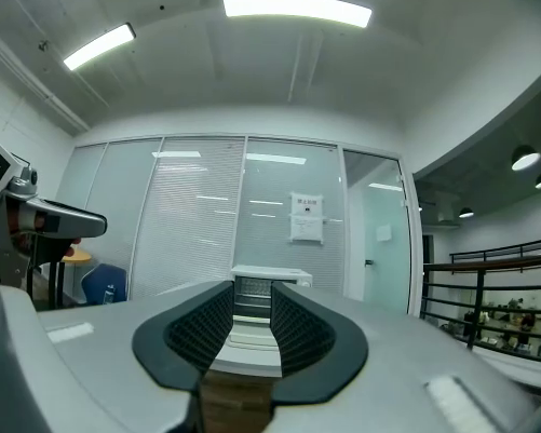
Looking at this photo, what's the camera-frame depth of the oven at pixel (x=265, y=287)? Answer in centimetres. About 97.8 centimetres.
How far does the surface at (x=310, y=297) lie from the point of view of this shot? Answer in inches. About 3.5 inches.
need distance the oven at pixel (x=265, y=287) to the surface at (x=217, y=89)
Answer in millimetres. About 2468 millimetres.
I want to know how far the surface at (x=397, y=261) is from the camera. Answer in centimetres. About 174.6 centimetres.
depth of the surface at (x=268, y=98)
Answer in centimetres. About 181.2 centimetres.
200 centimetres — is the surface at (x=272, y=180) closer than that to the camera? Yes.
